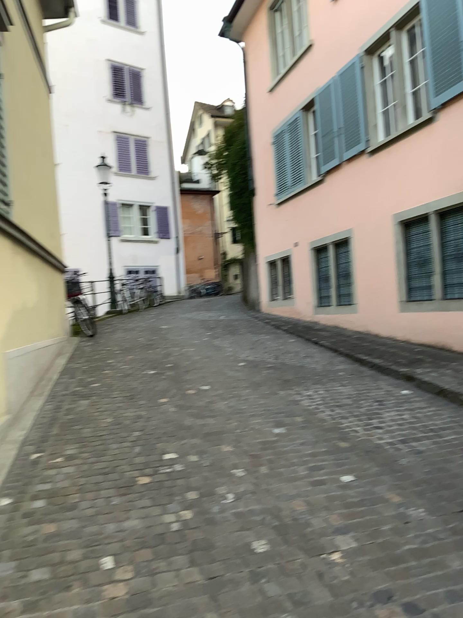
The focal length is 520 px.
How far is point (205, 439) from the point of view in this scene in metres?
3.91

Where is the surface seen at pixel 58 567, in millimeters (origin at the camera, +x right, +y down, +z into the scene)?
(-799, 1190, 2365)

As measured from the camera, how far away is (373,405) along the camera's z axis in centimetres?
466

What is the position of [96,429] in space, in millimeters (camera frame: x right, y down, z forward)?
(-1088, 979, 4133)

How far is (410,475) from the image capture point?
3244mm

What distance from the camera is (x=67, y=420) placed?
4332 millimetres

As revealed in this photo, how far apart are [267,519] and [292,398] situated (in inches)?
88.5

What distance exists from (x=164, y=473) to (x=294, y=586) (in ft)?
4.37

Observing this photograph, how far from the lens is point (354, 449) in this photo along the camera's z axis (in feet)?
12.0

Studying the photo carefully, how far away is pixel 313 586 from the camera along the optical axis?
2215 mm

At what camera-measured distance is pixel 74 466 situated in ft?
11.3

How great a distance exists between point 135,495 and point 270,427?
4.66 ft

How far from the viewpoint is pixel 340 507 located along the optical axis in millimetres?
2869

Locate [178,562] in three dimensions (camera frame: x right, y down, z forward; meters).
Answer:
(-0.25, 1.18, 2.39)

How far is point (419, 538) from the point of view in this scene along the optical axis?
8.42ft
